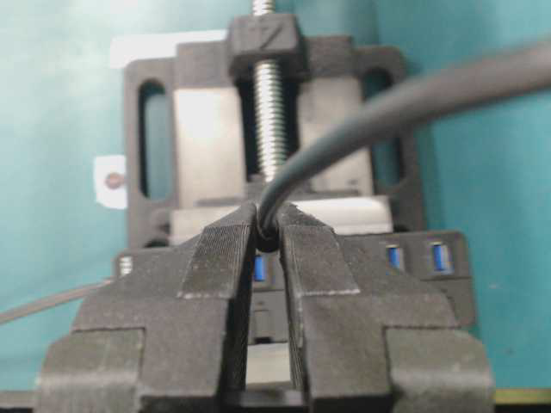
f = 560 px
Q: Quick one: depth of pixel (213, 52)?
A: 30.0 centimetres
Q: Tell me by how much pixel (163, 221) is farther from the camera than pixel (288, 369).
A: 5.1 centimetres
Q: From pixel (213, 52), how far is pixel (482, 271)?
A: 19.1 centimetres
